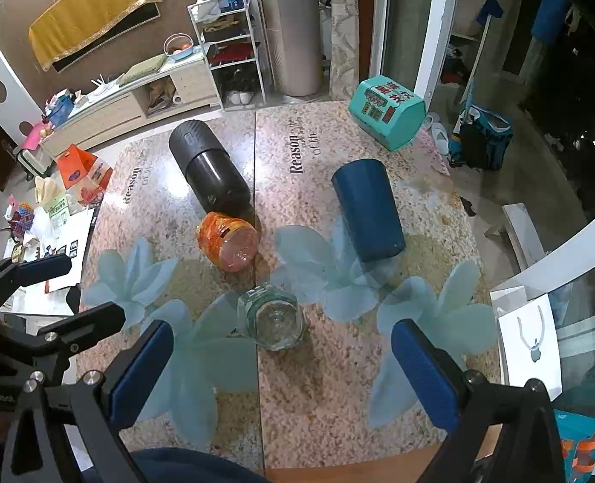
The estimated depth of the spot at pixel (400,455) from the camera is 0.7 feet.
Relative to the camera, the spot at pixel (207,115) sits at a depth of 5.4 feet.
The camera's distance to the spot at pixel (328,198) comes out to 1.3 feet.
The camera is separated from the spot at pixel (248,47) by 4.5 feet.
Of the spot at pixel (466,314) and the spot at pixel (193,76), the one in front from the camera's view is the spot at pixel (466,314).
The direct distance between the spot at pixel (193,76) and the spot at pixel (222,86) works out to 0.7 feet.
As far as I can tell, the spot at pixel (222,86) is 5.1 feet from the camera.
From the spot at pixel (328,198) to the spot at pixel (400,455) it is 1.2 feet.
